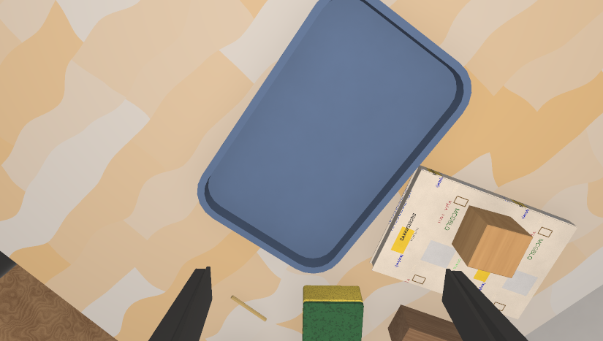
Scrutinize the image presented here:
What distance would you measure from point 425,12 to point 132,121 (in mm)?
311

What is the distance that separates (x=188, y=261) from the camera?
1.608ft

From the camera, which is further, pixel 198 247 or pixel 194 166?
pixel 198 247

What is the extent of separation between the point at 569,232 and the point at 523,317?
12.5cm

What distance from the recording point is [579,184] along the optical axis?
1.513 feet

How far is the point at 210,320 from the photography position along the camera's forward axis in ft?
1.695

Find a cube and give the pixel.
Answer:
(491,242)

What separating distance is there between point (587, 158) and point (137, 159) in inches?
18.79

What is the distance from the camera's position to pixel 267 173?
453 mm

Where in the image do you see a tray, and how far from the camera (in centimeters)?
(333, 132), 43.9 centimeters

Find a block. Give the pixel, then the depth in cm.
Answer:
[422,328], 47.7 cm

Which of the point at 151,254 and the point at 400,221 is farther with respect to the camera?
the point at 151,254

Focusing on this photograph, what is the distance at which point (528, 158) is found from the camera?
0.451 metres

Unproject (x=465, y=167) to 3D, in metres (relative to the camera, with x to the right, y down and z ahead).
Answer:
(0.176, -0.003, 0.454)

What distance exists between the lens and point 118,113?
43.4 centimetres

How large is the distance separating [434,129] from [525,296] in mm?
228

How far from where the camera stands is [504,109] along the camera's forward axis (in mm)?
435

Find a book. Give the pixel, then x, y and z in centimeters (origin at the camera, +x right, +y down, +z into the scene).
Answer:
(435, 229), at (14.4, 6.4, 45.9)

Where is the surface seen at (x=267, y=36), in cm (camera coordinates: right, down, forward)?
(-3.3, -13.0, 41.1)

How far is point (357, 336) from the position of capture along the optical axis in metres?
0.479

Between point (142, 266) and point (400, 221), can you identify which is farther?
point (142, 266)

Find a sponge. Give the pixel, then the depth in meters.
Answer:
[332,315], 0.470 meters
